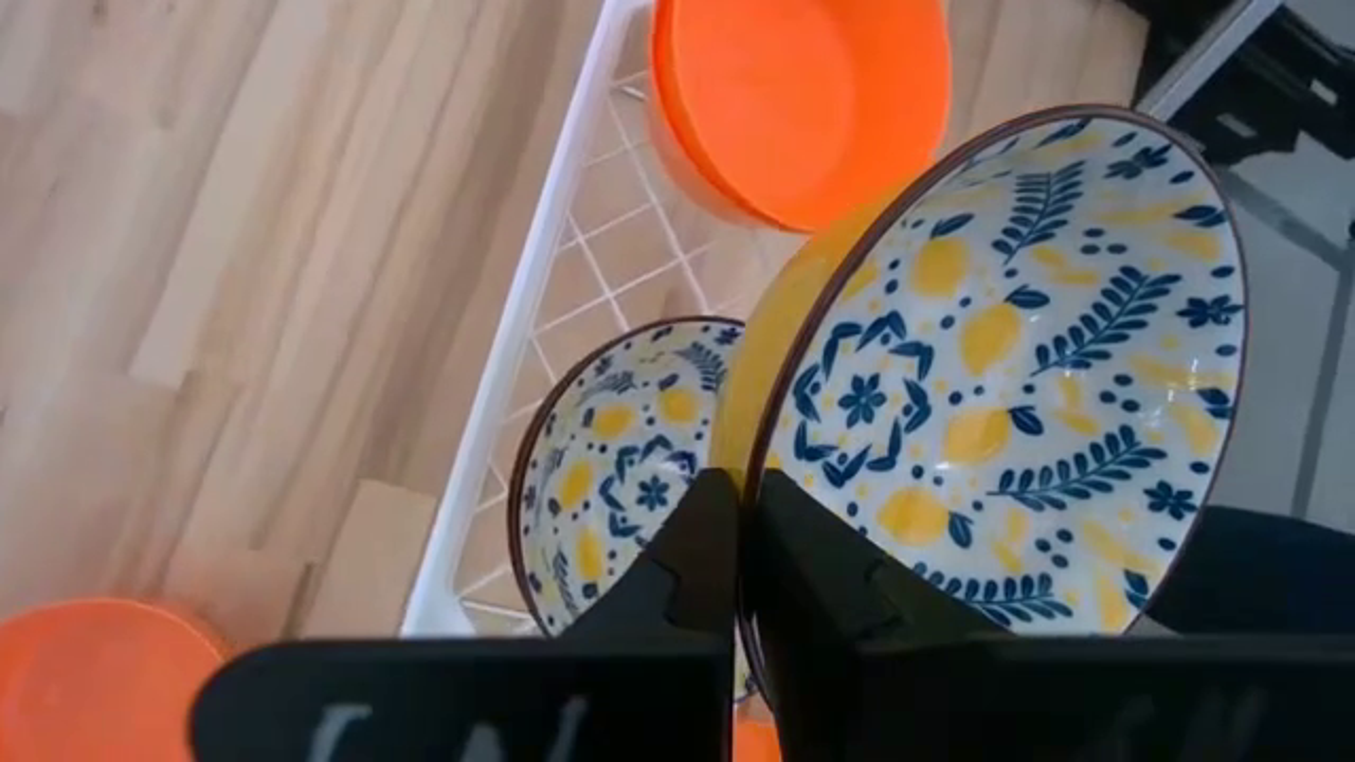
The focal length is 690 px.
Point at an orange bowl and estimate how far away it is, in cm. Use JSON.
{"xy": [801, 83], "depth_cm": 26.9}
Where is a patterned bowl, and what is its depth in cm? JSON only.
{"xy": [1000, 403], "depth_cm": 16.1}
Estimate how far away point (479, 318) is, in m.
0.397
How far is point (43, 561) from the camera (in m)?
0.328
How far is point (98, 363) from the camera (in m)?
0.335
